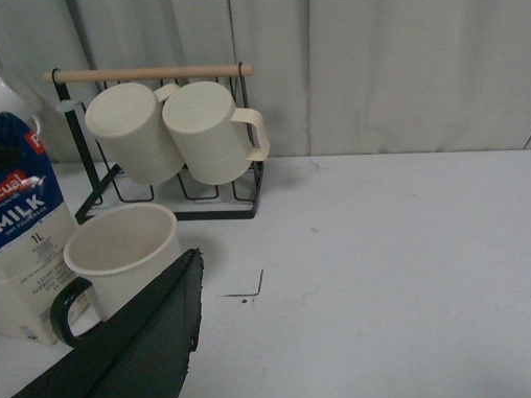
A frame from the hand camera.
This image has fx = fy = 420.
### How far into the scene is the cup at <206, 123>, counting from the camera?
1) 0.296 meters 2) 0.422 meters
2

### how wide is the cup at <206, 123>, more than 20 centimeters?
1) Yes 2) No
2

